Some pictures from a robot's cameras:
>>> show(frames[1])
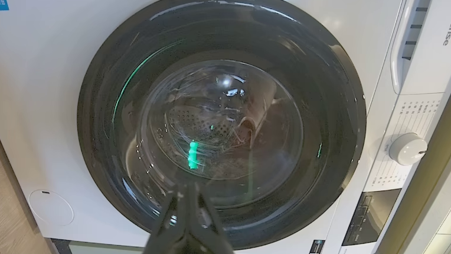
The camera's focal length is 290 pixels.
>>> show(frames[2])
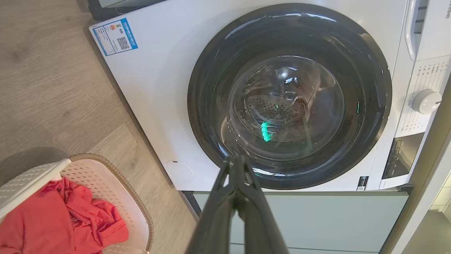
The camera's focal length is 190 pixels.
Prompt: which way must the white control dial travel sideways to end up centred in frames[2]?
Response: Left.

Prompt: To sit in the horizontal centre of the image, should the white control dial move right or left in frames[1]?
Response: Left.

